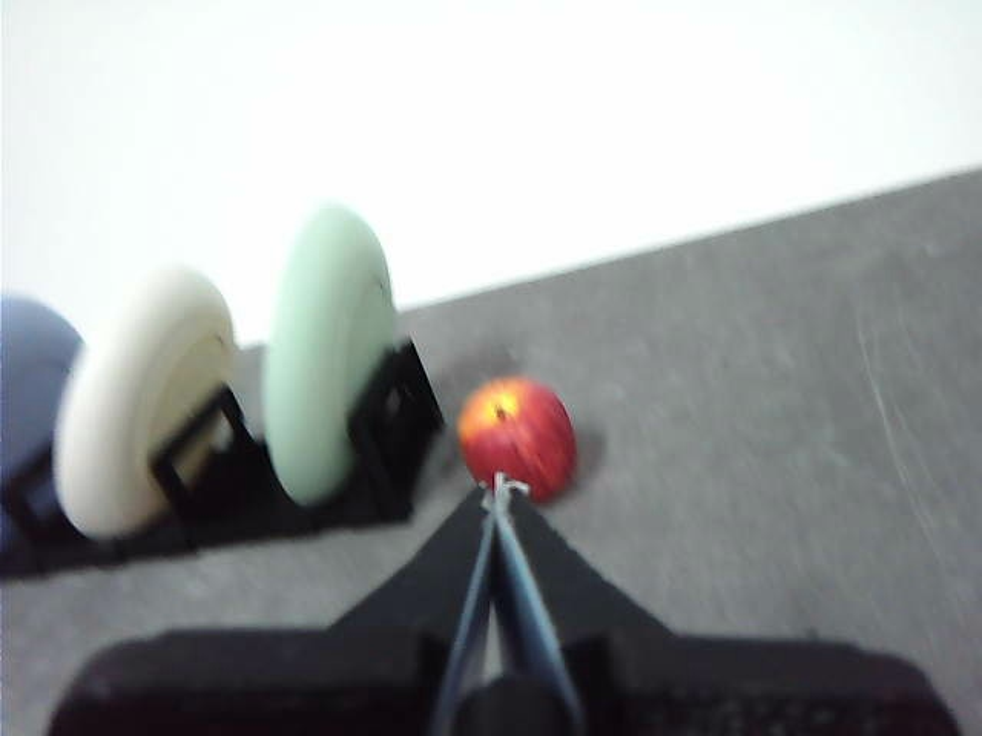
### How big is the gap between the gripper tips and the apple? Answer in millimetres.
Something like 272mm.

